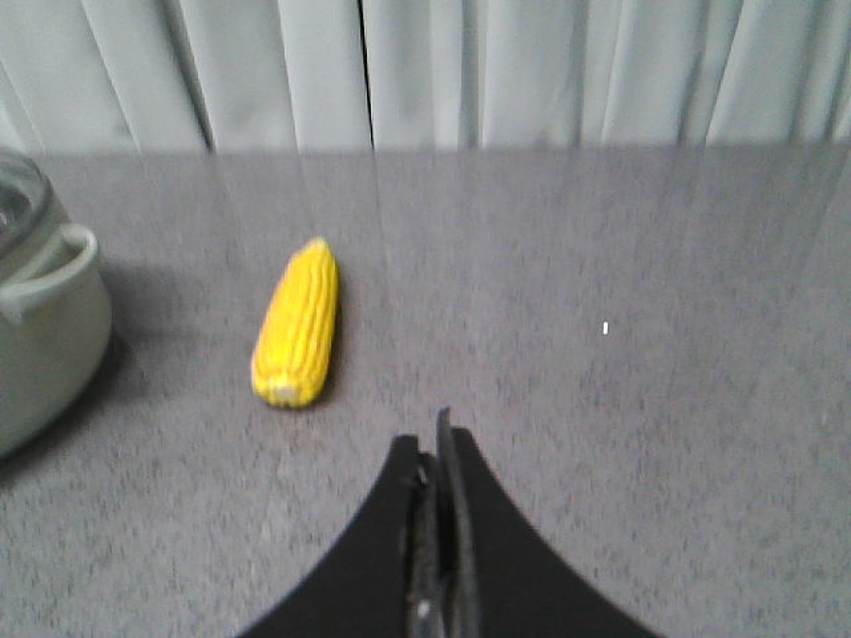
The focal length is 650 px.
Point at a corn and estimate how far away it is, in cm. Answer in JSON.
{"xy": [297, 332], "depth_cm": 44.8}
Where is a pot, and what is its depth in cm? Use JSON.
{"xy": [55, 299], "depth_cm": 40.5}
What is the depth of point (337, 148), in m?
0.782
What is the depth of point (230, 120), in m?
0.765
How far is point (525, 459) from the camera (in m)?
0.414
